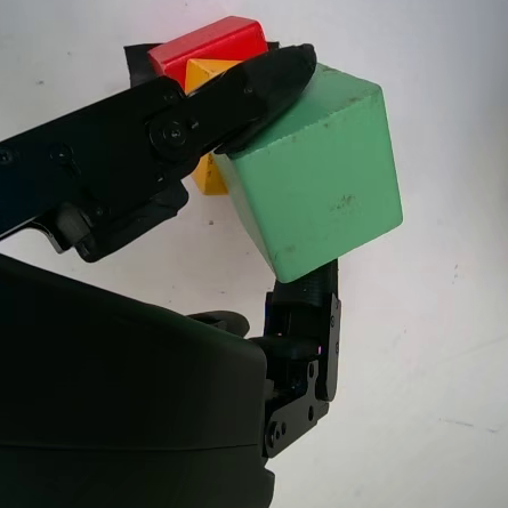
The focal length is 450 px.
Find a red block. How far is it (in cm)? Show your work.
Pixel: (234, 39)
Edges: (157, 72), (260, 28)
Apparent size = √((260 - 157)² + (72 - 28)²) = 112 px
Physical size ≈ 5.0 cm
Depth = focal length × physical size / apparent size = 450 × 5.0 / 112 = 20.1 cm
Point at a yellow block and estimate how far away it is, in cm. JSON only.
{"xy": [201, 69], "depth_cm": 17.3}
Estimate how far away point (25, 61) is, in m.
0.223
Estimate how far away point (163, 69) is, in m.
0.196
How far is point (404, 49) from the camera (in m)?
0.273
